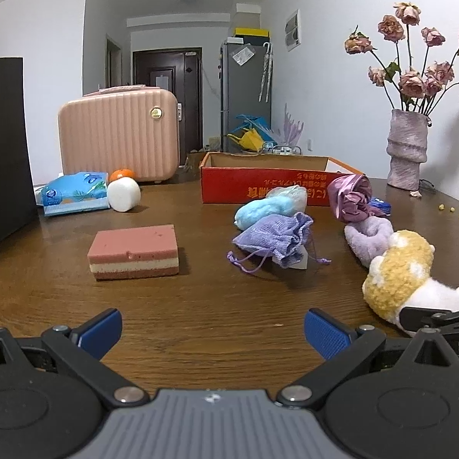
I'm curious how long the pink layered sponge is. Answer in centimeters. Leave out the unit.
9.9
Please tell me whether the pink layered sponge or the red cardboard box is farther from the camera.
red cardboard box
What is the distance between the camera and the lavender drawstring pouch? Answer in centimeters. Leave out the unit.
28.5
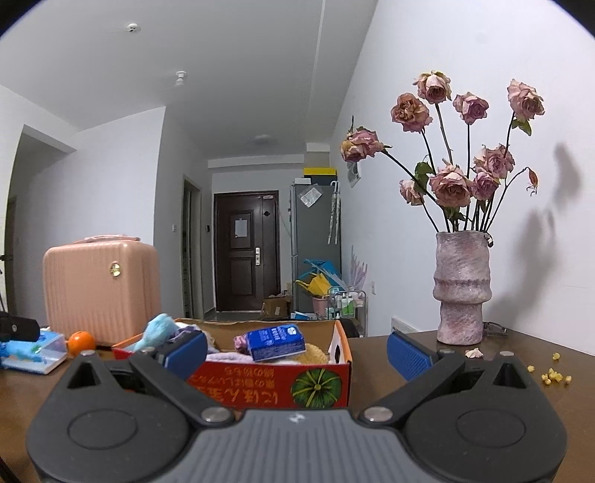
I'm curious how long the tissue pack is. Answer in centimeters. Leave out the unit.
7.8
Please tell me whether the tissue pack or the pinkish vase is farther from the camera.
pinkish vase
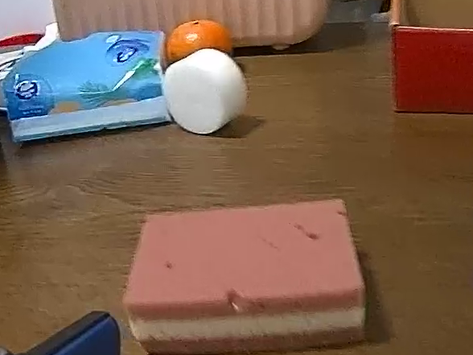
Please tell me whether the pink layered sponge or the blue tissue pack is farther from the camera.
blue tissue pack
